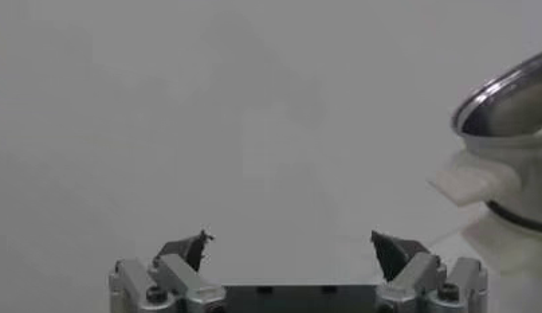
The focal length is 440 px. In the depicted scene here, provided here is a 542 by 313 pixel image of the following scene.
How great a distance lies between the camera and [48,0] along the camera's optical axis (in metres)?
0.596

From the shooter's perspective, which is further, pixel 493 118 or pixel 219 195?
pixel 219 195

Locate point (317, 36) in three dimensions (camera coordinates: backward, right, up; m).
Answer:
(-0.614, 0.065, 0.167)

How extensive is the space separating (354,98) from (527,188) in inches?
13.67

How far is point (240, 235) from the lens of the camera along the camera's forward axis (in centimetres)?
65.4

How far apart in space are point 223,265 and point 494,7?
54.0 centimetres

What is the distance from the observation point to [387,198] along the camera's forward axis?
65.4cm

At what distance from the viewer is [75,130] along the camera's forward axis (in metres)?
0.626

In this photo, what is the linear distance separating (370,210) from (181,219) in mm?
278

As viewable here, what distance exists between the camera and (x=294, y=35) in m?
0.612

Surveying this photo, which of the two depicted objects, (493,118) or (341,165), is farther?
(341,165)

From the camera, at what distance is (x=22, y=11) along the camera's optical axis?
1.960 feet

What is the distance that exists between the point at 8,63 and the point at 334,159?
0.482m

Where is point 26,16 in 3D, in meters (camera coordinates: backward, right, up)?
(-0.599, -0.341, 0.194)

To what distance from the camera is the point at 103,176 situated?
0.636m

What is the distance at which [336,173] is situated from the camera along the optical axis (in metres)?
0.646

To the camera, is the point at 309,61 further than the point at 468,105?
Yes

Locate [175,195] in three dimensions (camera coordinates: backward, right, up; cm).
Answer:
(-64.1, -13.9, -5.6)

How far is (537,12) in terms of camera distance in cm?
62.5

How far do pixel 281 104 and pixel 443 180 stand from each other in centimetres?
31.1

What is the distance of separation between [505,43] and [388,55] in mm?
171
